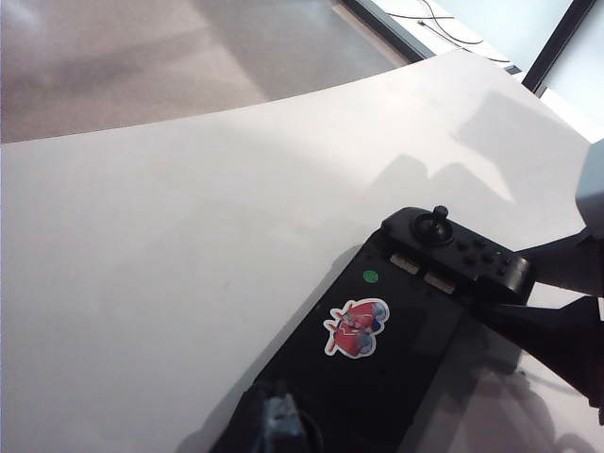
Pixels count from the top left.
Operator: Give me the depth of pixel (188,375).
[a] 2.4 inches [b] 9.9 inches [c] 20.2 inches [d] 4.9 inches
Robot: b
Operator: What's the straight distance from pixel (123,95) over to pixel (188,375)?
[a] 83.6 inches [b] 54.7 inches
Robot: b
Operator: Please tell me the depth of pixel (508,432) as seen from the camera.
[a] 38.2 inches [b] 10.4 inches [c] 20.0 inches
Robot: b
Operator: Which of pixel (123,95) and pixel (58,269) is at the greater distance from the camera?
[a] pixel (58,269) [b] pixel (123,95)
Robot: b
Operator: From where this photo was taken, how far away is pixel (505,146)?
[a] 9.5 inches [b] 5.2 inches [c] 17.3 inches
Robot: c
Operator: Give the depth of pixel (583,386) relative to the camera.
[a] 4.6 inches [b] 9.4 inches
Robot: b
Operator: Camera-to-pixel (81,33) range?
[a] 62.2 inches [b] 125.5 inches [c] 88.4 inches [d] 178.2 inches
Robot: a
